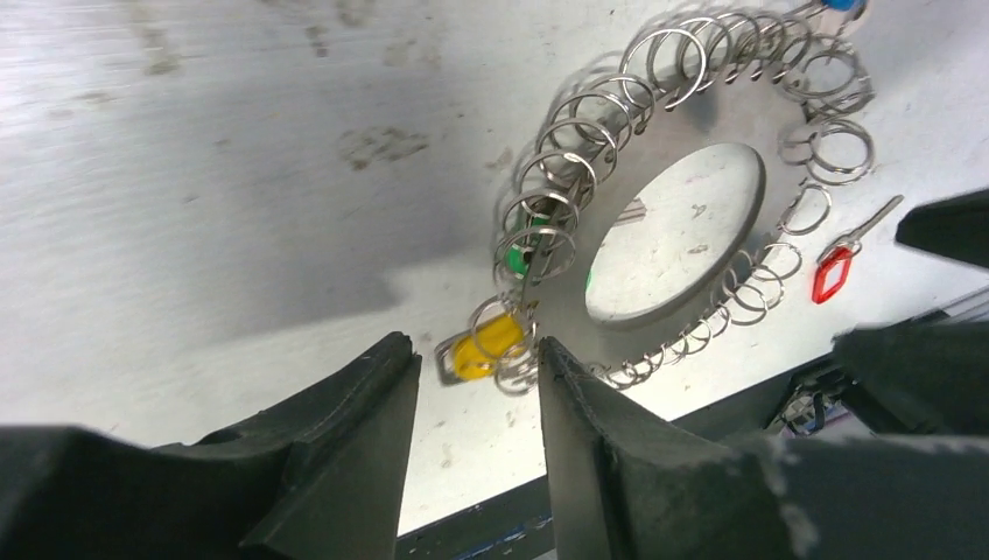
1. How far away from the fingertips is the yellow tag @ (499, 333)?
About 0.041 meters
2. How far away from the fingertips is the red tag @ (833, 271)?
About 0.245 meters
